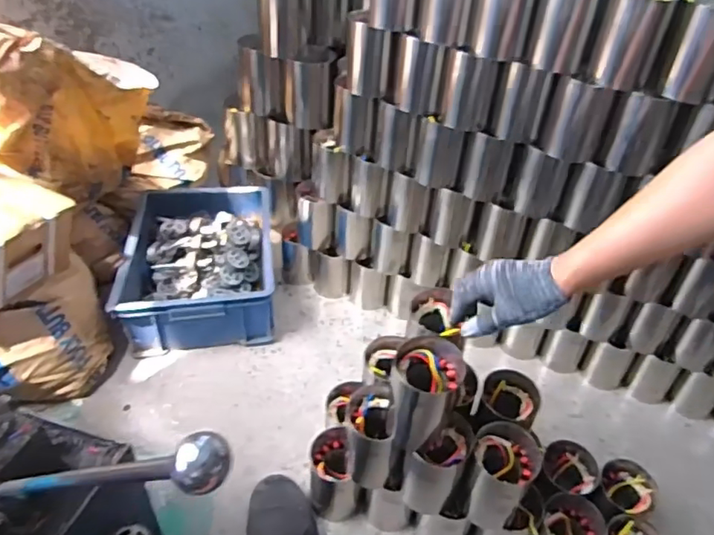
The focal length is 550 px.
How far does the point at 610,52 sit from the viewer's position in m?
0.75

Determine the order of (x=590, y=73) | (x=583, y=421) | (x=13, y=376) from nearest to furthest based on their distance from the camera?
1. (x=590, y=73)
2. (x=13, y=376)
3. (x=583, y=421)

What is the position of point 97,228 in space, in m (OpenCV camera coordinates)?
(-0.573, -0.095, 1.272)

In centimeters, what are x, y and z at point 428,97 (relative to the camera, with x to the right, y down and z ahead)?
(12.6, -30.0, 92.9)

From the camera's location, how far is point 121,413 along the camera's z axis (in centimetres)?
106.1

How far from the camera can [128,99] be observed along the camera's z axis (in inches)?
40.66

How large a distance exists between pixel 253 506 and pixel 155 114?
963mm

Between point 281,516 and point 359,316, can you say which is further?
point 359,316

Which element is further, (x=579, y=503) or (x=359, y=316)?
(x=359, y=316)

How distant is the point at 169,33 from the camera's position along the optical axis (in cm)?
173.2

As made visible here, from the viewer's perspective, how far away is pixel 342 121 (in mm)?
1046

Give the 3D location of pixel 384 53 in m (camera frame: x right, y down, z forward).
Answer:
(0.051, -0.378, 0.929)

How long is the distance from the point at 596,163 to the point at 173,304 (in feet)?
2.64

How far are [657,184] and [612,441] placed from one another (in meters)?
0.62

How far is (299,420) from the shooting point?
1084 mm

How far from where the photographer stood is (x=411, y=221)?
1102 mm

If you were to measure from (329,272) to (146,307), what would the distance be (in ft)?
1.29

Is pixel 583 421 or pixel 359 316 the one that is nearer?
pixel 583 421

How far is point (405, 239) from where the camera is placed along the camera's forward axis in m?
1.14

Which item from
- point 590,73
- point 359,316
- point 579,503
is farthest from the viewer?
point 359,316

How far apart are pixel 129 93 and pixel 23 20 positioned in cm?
48.4

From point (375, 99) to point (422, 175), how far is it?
0.541 feet

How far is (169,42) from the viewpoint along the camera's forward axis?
1.75 m
